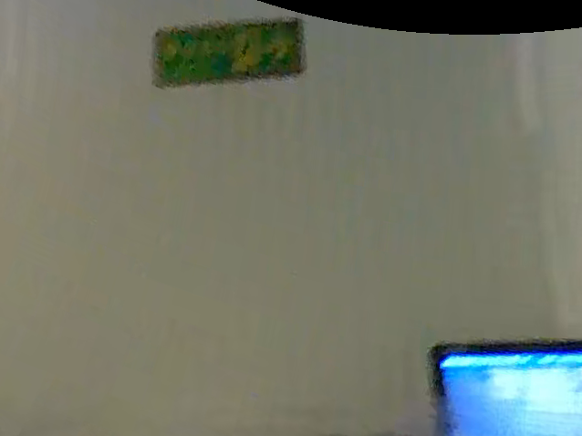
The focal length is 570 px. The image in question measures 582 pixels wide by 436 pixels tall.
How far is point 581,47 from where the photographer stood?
3.482 feet

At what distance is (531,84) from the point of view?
1.046 meters

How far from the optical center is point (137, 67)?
1.263 meters

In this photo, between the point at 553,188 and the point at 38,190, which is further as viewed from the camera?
the point at 38,190

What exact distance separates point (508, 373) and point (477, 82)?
0.547m

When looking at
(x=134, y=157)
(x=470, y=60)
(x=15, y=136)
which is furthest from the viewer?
(x=134, y=157)

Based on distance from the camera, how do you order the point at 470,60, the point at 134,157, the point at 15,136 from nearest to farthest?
the point at 470,60
the point at 15,136
the point at 134,157

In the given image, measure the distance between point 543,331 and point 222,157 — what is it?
0.672m

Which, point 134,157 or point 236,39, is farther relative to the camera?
point 134,157

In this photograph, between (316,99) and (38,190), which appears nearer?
(316,99)

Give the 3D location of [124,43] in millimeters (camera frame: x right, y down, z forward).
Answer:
(-365, -383, 1240)

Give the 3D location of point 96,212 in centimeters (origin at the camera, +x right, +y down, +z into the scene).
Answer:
(-44.7, -1.4, 129.7)

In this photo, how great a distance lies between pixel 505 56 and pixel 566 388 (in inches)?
24.04

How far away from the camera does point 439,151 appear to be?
1016 mm

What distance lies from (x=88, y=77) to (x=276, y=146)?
46.9 centimetres

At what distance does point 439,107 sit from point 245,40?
37.6 centimetres

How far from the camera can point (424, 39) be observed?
1006 millimetres

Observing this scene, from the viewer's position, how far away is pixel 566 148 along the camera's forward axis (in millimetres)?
1084

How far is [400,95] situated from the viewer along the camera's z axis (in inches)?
40.10

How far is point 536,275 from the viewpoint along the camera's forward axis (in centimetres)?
101.7

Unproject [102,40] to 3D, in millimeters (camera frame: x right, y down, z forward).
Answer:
(-404, -380, 1211)

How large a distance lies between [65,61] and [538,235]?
101.0cm

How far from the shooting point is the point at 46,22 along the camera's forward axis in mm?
1139
